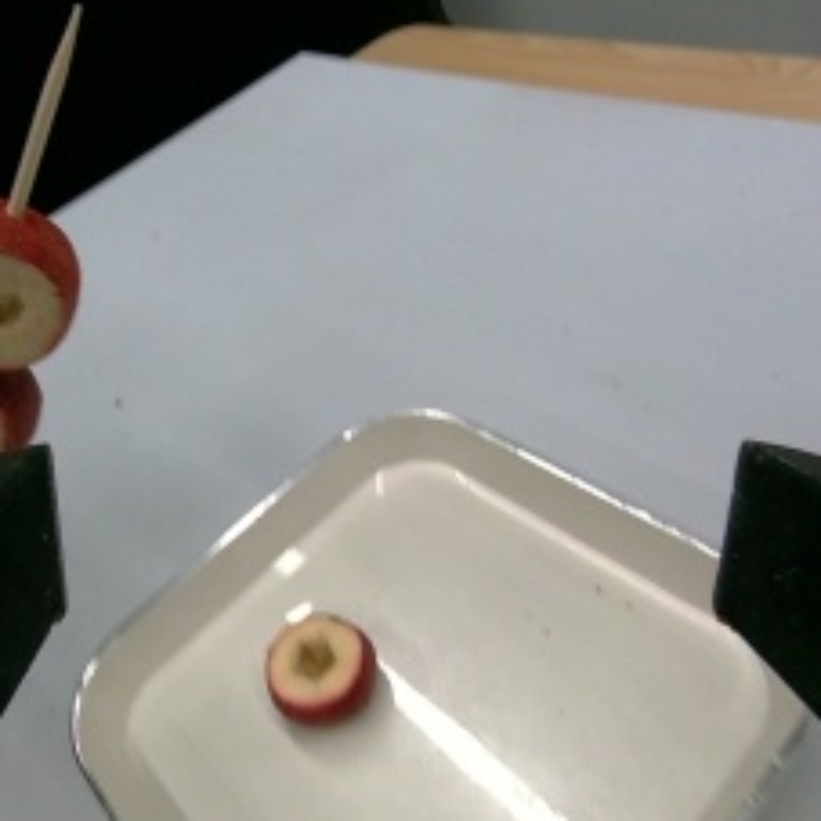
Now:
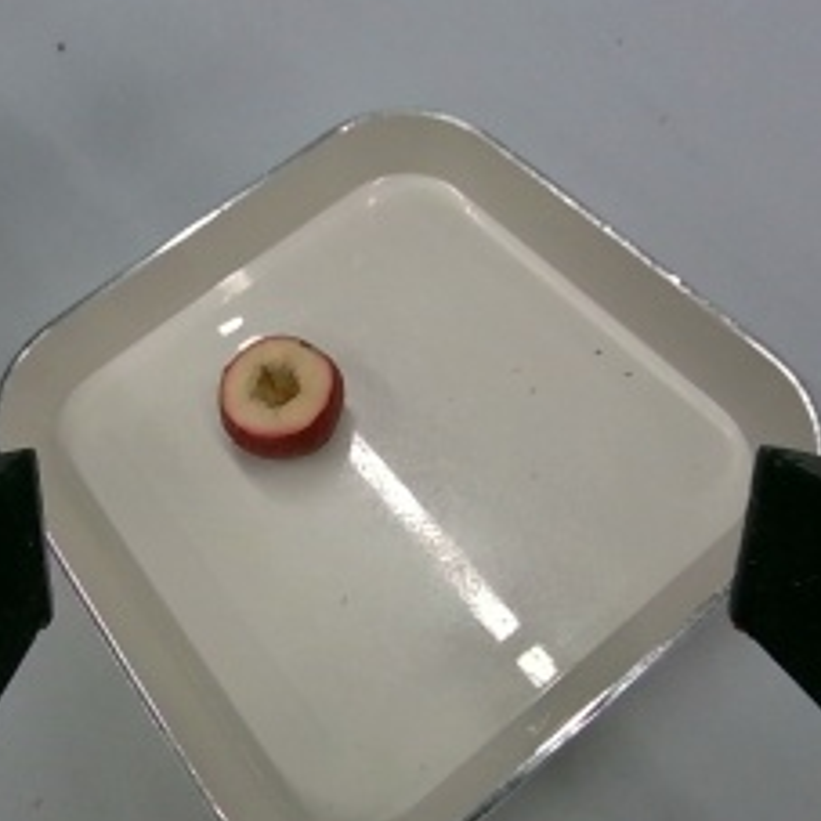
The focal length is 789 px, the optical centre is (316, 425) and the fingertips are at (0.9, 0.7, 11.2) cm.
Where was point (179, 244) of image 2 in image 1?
[225, 547]
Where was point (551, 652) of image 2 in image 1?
out of view
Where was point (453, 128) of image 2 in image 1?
[437, 419]
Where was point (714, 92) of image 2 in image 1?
[649, 354]
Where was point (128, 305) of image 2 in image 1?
[184, 606]
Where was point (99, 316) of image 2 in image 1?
[159, 620]
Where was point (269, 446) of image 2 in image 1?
[314, 716]
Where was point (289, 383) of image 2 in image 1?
[326, 655]
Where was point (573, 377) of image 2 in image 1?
[580, 615]
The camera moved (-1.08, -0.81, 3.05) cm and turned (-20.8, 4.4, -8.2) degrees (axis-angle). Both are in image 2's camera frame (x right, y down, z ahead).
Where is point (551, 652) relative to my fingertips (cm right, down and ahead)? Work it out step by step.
Match in image 1: out of view, so can't triangulate
Estimated depth ≈ 16.5 cm
Right of the camera = (x - centre x) * depth / focal length = (551 - 316) * 16.5 / 789 = 4.9 cm
Down from the camera = (y - centre y) * depth / focal length = (652 - 425) * 16.5 / 789 = 4.7 cm
From the fingertips = (right, down, depth) - fingertips = (4.9, 4.7, 16.5) - (0.9, 0.7, 11.2) = (4.0, 4.0, 5.3) cm
If I closed now, would that point be between the fingertips? no
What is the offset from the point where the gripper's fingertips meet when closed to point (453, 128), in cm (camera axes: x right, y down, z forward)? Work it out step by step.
Match in image 1: (437, 419)
Lens distortion: small
Corrected for the turn = (437, 419) rotated by (20.8, -4.4, 8.2) degrees = (402, 135)
Parallax in x = 402 - 453 = -51 px
Pixels from centre = 402 - 316 = 86 px
Depth = (focal length * move right - pixels from centre * move ahead) / parallax = (789 * (-1.08) - 86 * 3.05) / (-51) = (-852.12 - 262.3) / (-51) = -1114.42 / (-51) = 21.9 cm
Right of the camera = (x - centre x) * depth / focal length = (453 - 316) * 21.9 / 789 = 3.8 cm
Down from the camera = (y - centre y) * depth / focal length = (128 - 425) * 21.9 / 789 = -8.2 cm
From the fingertips = (right, down, depth) - fingertips = (3.8, -8.2, 21.9) - (0.9, 0.7, 11.2) = (2.9, -8.9, 10.7) cm
If I closed now, would that point be between the fingertips? no
